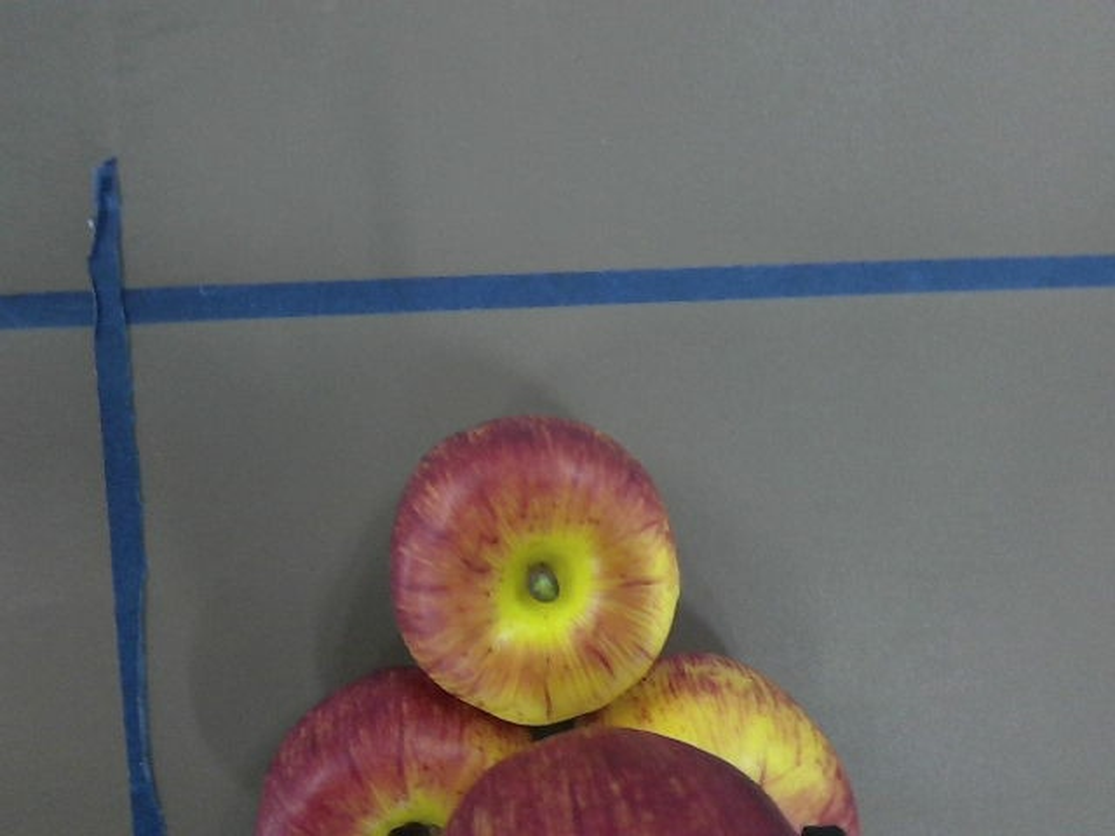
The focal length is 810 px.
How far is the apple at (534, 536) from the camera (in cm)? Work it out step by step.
Actual size ~ 6.6 cm
Opposite edges: (534, 417), (534, 725)
Size in the image = 725 - 417 = 308 px
Depth = focal length * actual size / size in the image = 810 * 6.6 / 308 = 17.4 cm
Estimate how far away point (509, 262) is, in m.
0.225
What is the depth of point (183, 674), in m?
0.223
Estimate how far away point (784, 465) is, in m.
0.233
